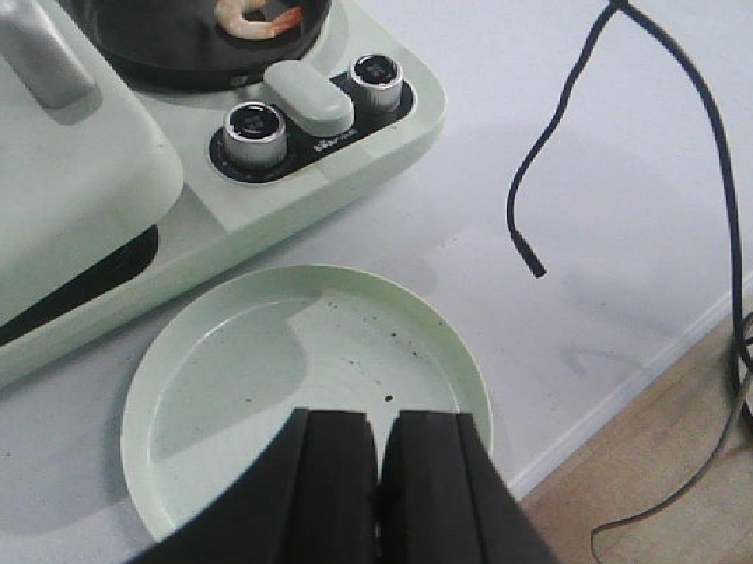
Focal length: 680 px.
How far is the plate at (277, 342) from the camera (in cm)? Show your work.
Actual span ≈ 18.2 cm
Edges: (121, 428), (458, 336)
Apparent span = √((458 − 121)² + (428 − 336)²) = 349 px
Distance from the camera = focal length × actual span ÷ apparent span = 680 × 18.2 ÷ 349 = 35.5 cm
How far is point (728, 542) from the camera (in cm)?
116.8
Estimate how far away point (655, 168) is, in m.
0.503
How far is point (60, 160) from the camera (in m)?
0.289
